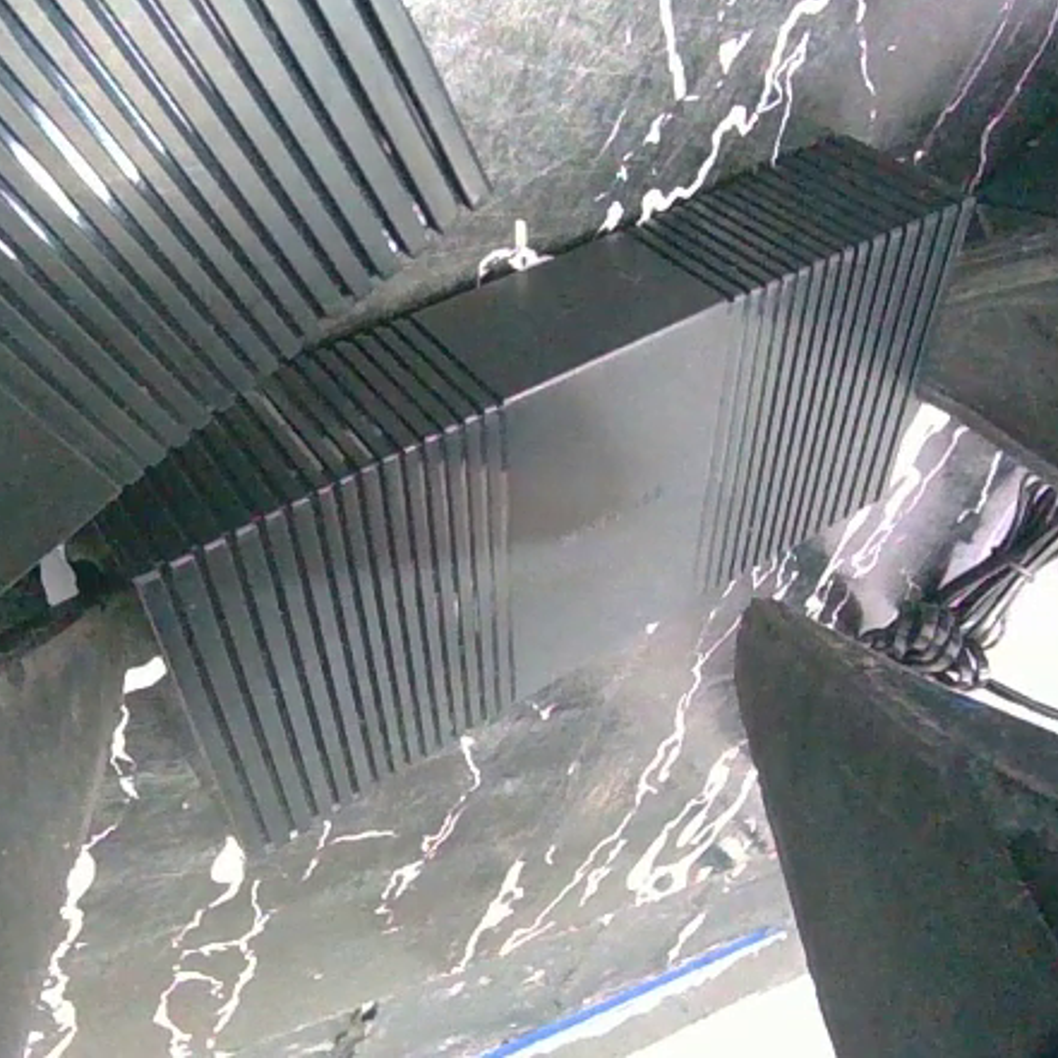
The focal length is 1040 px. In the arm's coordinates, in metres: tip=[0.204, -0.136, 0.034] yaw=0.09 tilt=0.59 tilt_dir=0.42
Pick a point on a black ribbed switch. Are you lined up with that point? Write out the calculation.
Black ribbed switch: pixel (572, 471)
Going straight down, the gripper lands at: (425, 615)
Offset right in the picture ~ 0.024 m
Offset up in the picture ~ 0.018 m
Picture right, in the arm's axes = (cos(yaw), sin(yaw)) = (cos(0.09), sin(0.09)) = (0.996, 0.090)
Picture up, in the arm's axes = (-sin(yaw), cos(yaw)) = (-0.090, 0.996)
Move = offset right * picture right + offset up * picture up = 0.024 * (0.996, 0.090) + 0.018 * (-0.090, 0.996) = (0.022, 0.020) m
Target = tip + move = (0.204, -0.136) + (0.022, 0.020) = (0.226, -0.116) m
Distance to move = sqrt(0.022**2 + 0.020**2) = 0.030 m
Lined up (within 0.02 m)? 0.030 >= 0.02, so no
